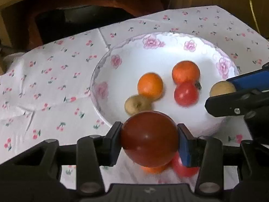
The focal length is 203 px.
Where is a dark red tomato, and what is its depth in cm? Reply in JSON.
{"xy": [147, 136], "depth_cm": 12.6}
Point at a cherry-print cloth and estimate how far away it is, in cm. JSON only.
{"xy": [38, 87], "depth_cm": 28.3}
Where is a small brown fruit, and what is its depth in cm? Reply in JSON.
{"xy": [220, 87], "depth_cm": 17.0}
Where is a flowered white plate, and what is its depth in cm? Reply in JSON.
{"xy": [150, 42], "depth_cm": 30.6}
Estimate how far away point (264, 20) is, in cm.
54.6
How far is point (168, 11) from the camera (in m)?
0.416
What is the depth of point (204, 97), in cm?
24.9
